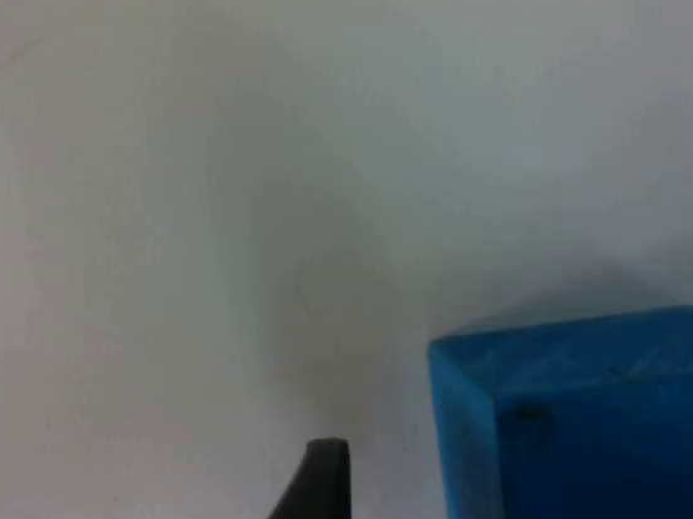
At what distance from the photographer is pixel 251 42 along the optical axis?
145mm

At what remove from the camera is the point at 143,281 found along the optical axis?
0.471 ft

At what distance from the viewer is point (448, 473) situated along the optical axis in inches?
5.31

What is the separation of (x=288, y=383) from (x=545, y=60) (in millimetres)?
78

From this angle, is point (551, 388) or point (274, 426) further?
point (274, 426)

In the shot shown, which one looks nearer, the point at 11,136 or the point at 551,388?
the point at 551,388

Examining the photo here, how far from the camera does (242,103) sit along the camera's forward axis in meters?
0.145

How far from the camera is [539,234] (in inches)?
5.76

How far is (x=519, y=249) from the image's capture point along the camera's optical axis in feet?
0.479

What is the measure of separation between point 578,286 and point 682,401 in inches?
1.99

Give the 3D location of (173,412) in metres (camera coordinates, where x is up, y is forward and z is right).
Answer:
(-0.029, 0.143, -0.032)

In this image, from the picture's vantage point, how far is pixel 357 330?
0.145 meters

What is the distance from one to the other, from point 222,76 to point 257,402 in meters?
0.062

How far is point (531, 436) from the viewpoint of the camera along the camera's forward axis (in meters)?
0.097

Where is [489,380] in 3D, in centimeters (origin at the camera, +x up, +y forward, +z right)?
(-1.7, 10.6, 2.0)

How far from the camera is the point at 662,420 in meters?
0.097

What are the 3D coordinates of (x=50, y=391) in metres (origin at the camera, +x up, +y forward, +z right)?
(-0.025, 0.143, -0.055)

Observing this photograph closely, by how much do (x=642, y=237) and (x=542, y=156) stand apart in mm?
25

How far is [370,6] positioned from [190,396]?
0.265 ft
